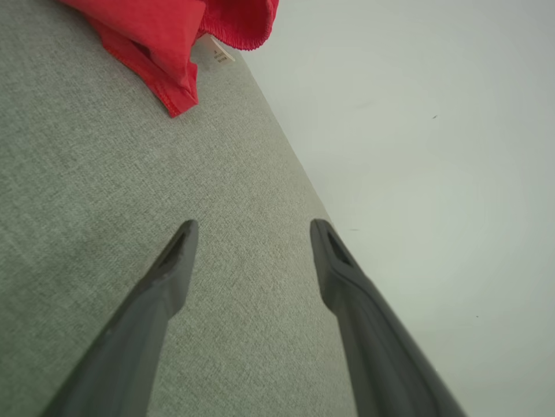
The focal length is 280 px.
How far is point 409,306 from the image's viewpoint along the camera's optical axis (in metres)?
0.78

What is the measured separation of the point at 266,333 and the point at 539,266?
767 millimetres

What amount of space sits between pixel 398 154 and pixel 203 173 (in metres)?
0.51

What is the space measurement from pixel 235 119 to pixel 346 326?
0.739 feet

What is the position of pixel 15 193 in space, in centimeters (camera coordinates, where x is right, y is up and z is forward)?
(-10.2, 0.6, 9.8)

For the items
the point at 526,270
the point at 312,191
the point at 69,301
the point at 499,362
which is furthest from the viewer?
the point at 499,362

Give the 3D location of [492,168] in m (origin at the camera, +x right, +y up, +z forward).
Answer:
(0.421, 0.078, 0.588)

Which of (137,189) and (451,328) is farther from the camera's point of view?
(451,328)

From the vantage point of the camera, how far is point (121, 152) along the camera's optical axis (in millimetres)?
141

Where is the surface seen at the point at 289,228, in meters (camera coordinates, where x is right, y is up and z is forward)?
(0.010, -0.019, 0.278)

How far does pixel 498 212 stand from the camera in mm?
628

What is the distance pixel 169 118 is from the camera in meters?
0.18

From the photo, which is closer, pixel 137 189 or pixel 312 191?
pixel 137 189

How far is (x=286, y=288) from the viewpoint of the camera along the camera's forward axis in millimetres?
234

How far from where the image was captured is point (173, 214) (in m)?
0.16

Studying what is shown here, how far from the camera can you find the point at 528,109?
0.53m

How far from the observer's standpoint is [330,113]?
573 mm

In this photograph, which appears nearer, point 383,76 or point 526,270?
point 383,76

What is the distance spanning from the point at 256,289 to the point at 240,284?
1.7cm

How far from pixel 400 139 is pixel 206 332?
0.55 metres

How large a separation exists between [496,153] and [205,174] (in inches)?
24.02

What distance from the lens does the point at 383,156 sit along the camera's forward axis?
0.60 m

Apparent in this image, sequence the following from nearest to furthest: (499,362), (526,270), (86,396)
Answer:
(86,396) → (526,270) → (499,362)
